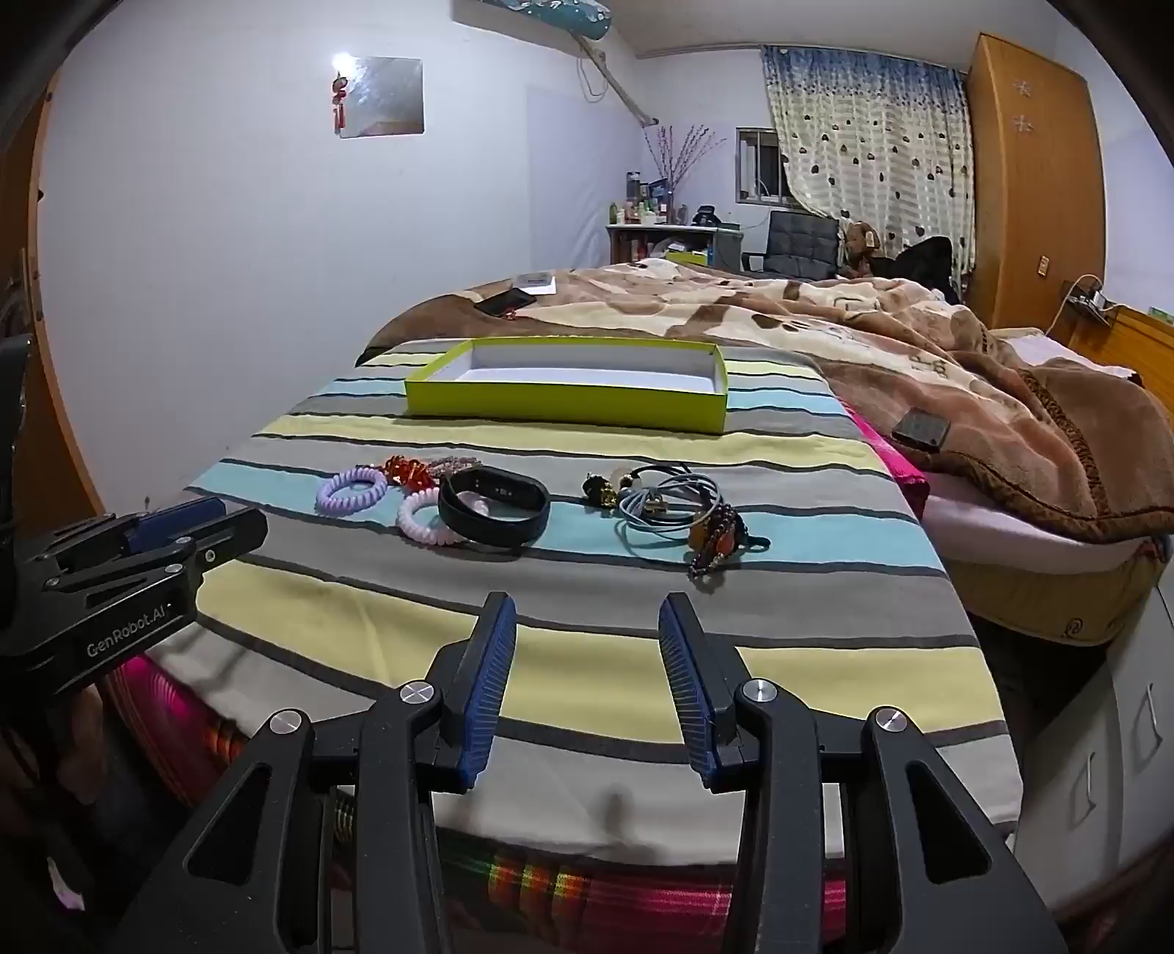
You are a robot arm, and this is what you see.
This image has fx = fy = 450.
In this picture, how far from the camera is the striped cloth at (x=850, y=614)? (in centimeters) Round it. ~18 centimeters
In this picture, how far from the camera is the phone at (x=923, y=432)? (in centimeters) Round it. ~51 centimeters
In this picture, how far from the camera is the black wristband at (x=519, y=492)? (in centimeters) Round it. ~26 centimeters
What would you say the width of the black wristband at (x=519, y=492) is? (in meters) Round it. ~0.06 meters
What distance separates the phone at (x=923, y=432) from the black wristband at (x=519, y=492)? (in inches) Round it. ~23 inches
